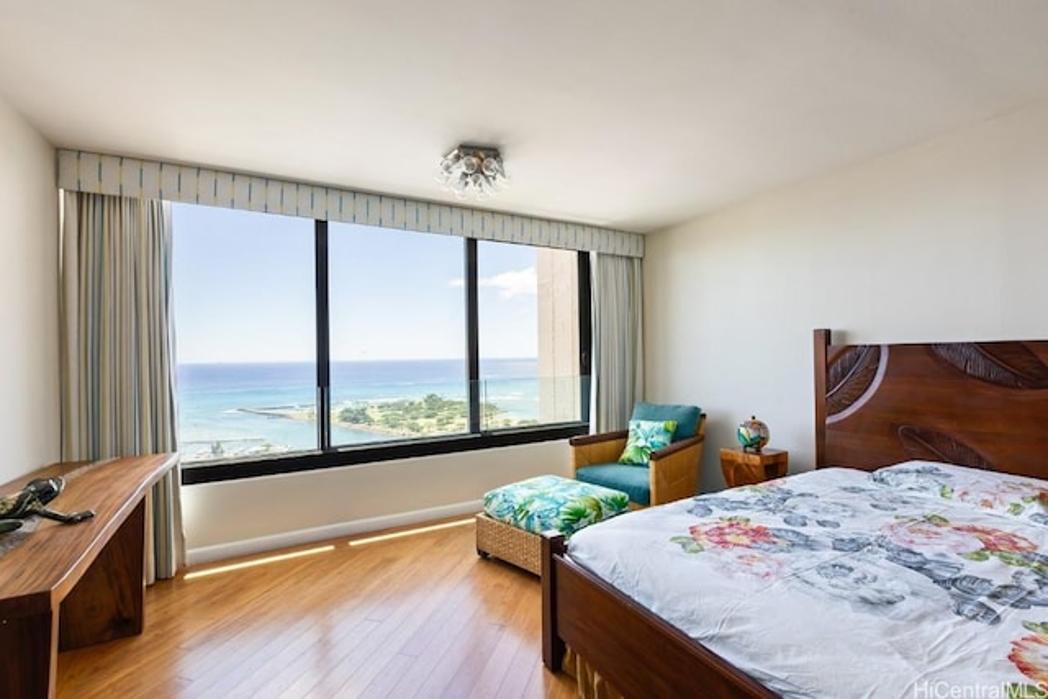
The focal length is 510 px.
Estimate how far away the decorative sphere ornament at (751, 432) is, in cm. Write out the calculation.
Endpoints: (752, 416), (752, 452)
Real size ≈ 23.5 cm
Size in the image = 452 - 416 = 36 px
Depth = focal length · real size / size in the image = 510 · 23.5 / 36 = 332.9 cm
